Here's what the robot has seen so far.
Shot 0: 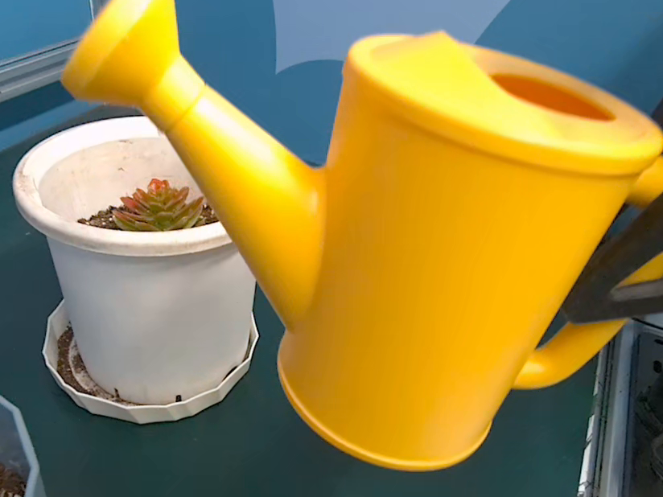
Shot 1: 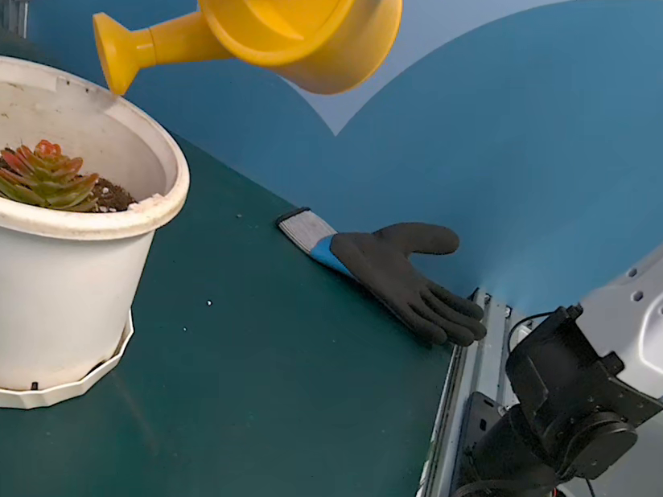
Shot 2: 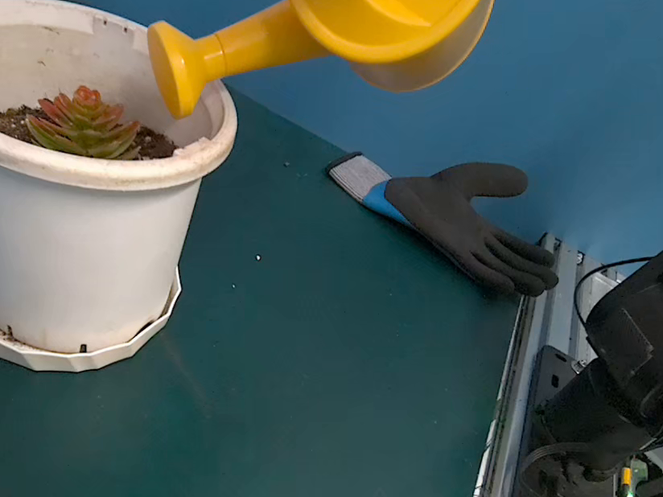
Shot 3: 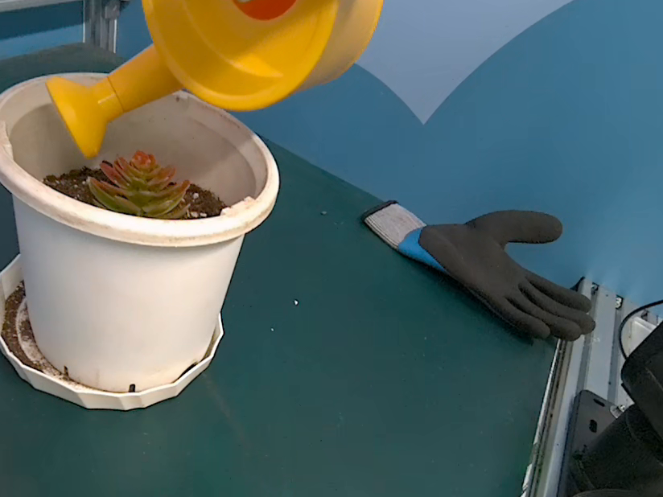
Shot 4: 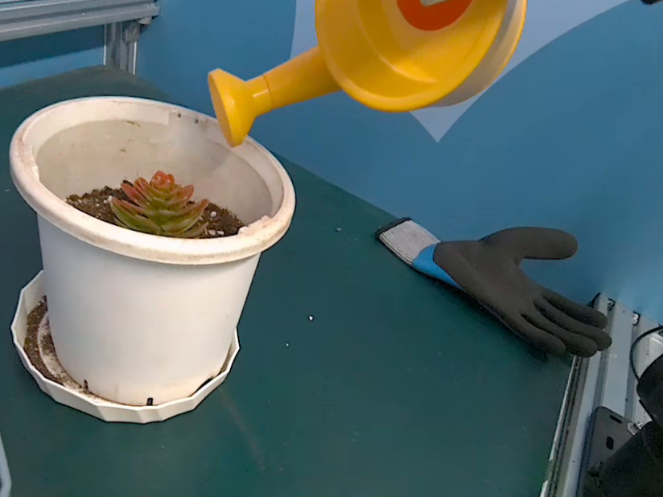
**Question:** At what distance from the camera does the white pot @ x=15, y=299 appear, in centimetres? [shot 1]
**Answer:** around 27 cm

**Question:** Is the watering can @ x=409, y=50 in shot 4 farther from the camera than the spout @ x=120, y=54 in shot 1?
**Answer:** no

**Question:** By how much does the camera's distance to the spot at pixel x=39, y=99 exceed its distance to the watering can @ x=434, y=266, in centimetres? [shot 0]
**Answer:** around 53 cm

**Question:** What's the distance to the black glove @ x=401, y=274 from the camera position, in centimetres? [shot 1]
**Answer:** around 59 cm

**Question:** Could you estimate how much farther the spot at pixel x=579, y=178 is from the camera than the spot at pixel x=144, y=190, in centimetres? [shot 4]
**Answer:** around 31 cm

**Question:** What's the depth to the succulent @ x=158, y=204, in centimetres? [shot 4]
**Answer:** around 33 cm

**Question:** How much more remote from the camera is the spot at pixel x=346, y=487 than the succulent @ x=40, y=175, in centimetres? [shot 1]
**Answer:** around 8 cm

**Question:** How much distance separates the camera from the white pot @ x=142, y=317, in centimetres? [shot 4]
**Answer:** around 30 cm

